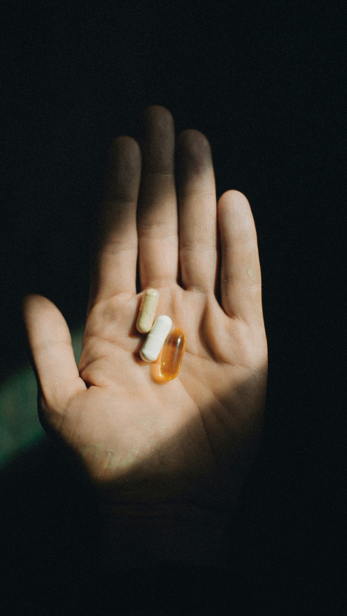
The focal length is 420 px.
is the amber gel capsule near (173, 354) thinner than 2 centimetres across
Yes.
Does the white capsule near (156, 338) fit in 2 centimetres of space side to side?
Yes.
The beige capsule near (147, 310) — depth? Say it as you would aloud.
Nineteen centimetres.
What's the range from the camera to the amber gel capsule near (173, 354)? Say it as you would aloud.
Eighteen centimetres.
